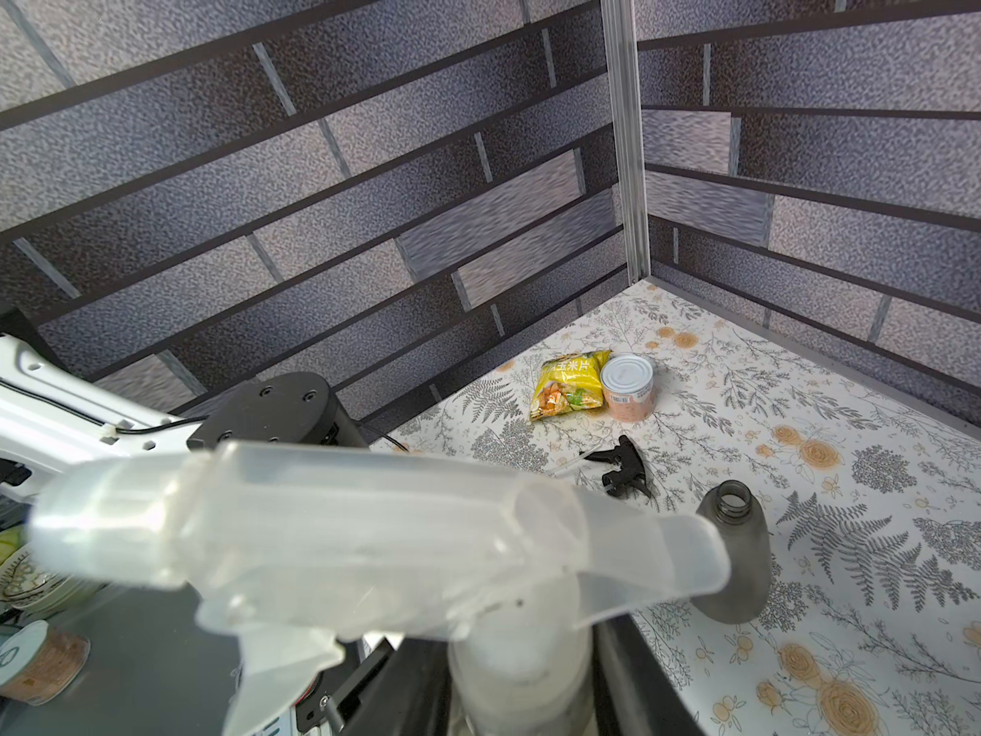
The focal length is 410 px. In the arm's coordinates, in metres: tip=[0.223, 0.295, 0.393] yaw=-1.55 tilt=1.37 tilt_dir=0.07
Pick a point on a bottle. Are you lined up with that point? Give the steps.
Bottle: at (730, 507)
Where the gripper would land if it went straight down: (520, 606)
Error right in the image ≈ 0.119 m
Error up in the image ≈ 0.154 m
Image right, in the arm's axes = (cos(yaw), sin(yaw)) = (cos(-1.55), sin(-1.55)) = (0.021, -1.000)
Image up, in the arm's axes = (-sin(yaw), cos(yaw)) = (1.000, 0.021)
Move = error right × image right + error up × image up = 0.119 × (0.021, -1.000) + 0.154 × (1.000, 0.021) = (0.156, -0.116) m
Target = tip + move = (0.223, 0.295) + (0.156, -0.116) = (0.379, 0.179) m
Distance to move = √(0.156² + (-0.116)²) = 0.194 m
Lined up (within 0.02 m)? 0.194 ≥ 0.02, so no
